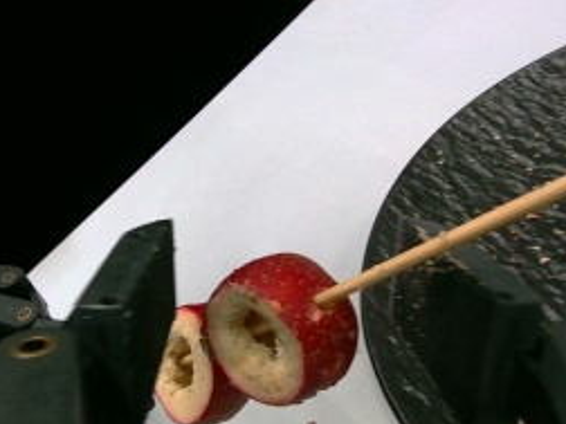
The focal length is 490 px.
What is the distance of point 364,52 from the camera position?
37.5cm

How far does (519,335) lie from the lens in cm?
7.0

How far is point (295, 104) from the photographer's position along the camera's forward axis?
1.259 feet

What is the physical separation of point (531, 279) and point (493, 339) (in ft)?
0.374

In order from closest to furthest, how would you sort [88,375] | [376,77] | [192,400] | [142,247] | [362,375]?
[88,375]
[142,247]
[192,400]
[362,375]
[376,77]

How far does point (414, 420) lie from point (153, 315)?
0.329 feet

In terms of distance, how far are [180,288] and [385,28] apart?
24.9 centimetres

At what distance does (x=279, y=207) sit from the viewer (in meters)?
0.303

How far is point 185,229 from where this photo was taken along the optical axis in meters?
0.353

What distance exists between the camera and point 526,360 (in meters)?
0.070

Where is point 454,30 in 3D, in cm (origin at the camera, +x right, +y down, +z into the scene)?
(11.0, -11.7, 32.5)

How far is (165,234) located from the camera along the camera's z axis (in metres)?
0.097

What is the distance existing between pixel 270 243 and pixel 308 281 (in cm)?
19.0

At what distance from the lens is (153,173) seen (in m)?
0.458

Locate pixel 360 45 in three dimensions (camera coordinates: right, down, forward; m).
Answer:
(0.059, -0.128, 0.386)

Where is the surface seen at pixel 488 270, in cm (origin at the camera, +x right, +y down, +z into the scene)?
(3.2, 0.9, 7.8)

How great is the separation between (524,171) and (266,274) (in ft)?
0.475

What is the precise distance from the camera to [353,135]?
31.0cm

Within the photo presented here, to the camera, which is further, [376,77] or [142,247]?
[376,77]

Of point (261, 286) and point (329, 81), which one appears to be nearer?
point (261, 286)

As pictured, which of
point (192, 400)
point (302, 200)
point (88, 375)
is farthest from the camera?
point (302, 200)

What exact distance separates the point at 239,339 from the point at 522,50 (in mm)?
240
